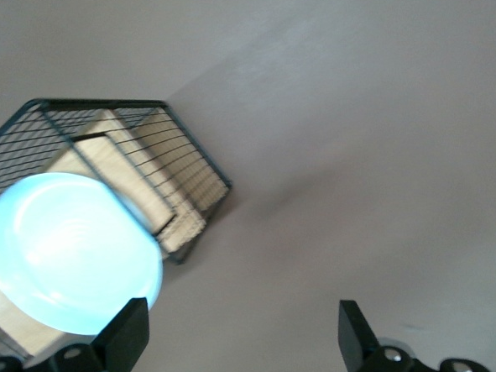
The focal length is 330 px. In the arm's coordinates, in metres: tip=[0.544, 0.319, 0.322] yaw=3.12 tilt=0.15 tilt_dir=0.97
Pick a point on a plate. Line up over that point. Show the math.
Plate: at (76, 256)
Where the gripper would land: (276, 177)
Gap right in the picture ≈ -0.201 m
Gap up in the picture ≈ -0.048 m
Picture right, in the arm's axes = (cos(yaw), sin(yaw)) = (cos(3.12), sin(3.12)) = (-1.000, 0.022)
Picture up, in the arm's axes = (-sin(yaw), cos(yaw)) = (-0.022, -1.000)
Move = gap right * picture right + gap up * picture up = -0.201 * (-1.000, 0.022) + (-0.048) * (-0.022, -1.000) = (0.202, 0.044) m
Target = tip + move = (0.544, 0.319) + (0.202, 0.044) = (0.746, 0.363) m
Distance to move = sqrt(0.202^2 + 0.044^2) = 0.207 m
Lined up to begin with (within 0.02 m)? 0.207 >= 0.02, so no
